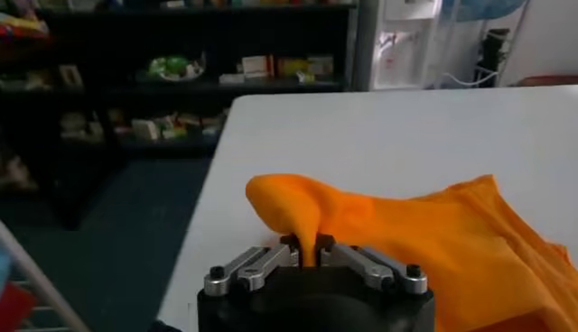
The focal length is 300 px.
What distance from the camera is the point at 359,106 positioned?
0.54 meters

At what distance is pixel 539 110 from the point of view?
1.674 ft

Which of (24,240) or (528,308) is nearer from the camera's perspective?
(528,308)

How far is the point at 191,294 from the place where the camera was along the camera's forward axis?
0.25 meters

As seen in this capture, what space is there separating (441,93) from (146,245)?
130.6cm

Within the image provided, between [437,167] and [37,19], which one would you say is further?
[37,19]

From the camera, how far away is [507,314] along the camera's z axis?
229 mm

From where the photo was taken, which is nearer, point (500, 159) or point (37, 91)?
point (500, 159)

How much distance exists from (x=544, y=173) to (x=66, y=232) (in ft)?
5.79

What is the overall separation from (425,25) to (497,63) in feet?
1.98

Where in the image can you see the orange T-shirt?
[379, 225]

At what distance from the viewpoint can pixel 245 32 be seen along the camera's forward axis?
1688 mm

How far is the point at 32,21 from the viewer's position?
1.24 meters

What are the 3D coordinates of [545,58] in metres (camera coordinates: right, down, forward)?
(1.629, -0.708, 1.883)

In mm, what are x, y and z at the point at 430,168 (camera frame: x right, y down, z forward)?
(180, -1, 384)

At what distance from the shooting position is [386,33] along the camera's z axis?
1.40m

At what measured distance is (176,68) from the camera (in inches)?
61.83

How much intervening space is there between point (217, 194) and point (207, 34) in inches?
63.15
